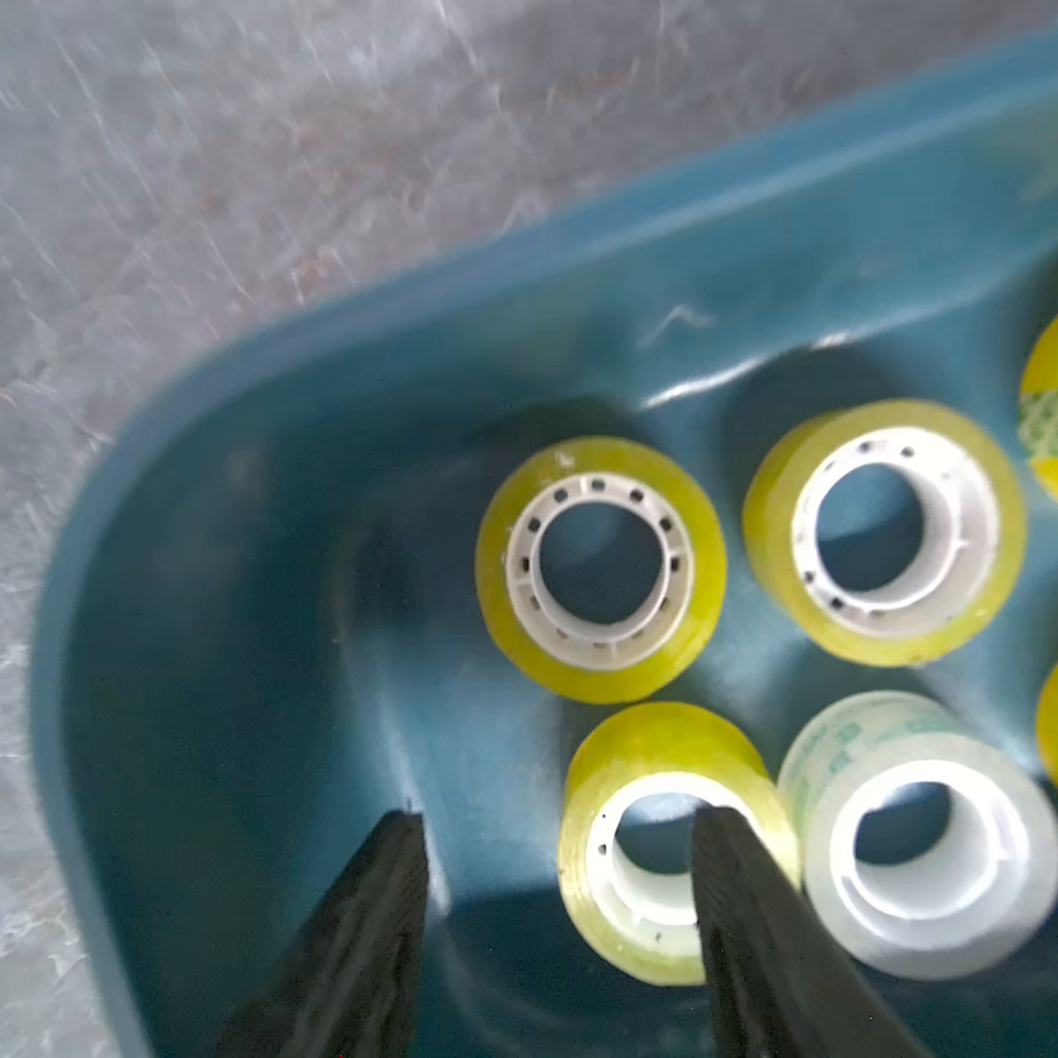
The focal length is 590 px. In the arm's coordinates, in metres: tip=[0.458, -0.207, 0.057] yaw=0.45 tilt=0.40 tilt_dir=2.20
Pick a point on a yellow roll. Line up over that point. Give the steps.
Yellow roll: at (612, 917)
Where the gripper would land: (560, 735)
Error right in the picture ≈ 0.011 m
Error up in the picture ≈ -0.028 m
Picture right, in the arm's axes = (cos(yaw), sin(yaw)) = (cos(0.45), sin(0.45)) = (0.900, 0.435)
Picture up, in the arm's axes = (-sin(yaw), cos(yaw)) = (-0.435, 0.900)
Move = error right * picture right + error up * picture up = 0.011 * (0.900, 0.435) + (-0.028) * (-0.435, 0.900) = (0.022, -0.020) m
New position = tip + move = (0.458, -0.207) + (0.022, -0.020) = (0.480, -0.227) m
Distance to move = sqrt(0.022^2 + (-0.020)^2) = 0.030 m
Lined up before moving (within 0.02 m)? 0.030 >= 0.02, so no
